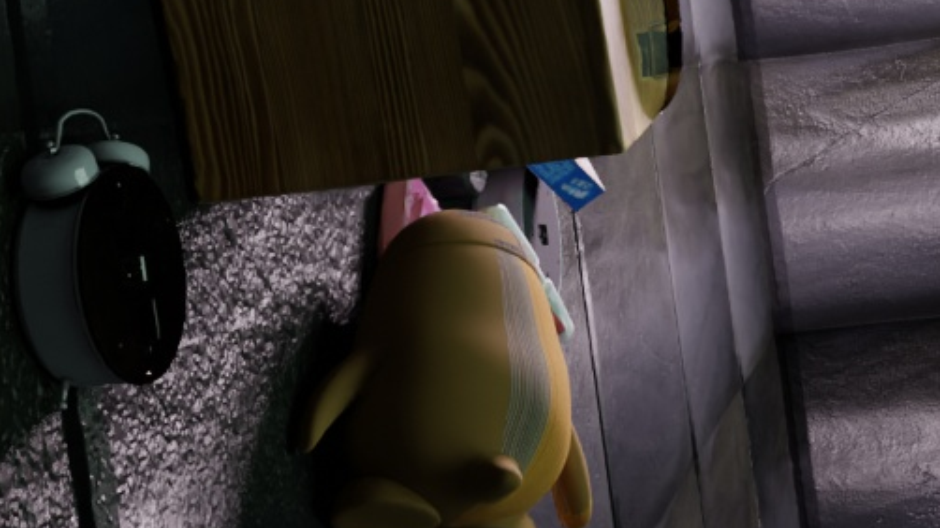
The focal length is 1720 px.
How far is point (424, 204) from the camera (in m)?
1.153
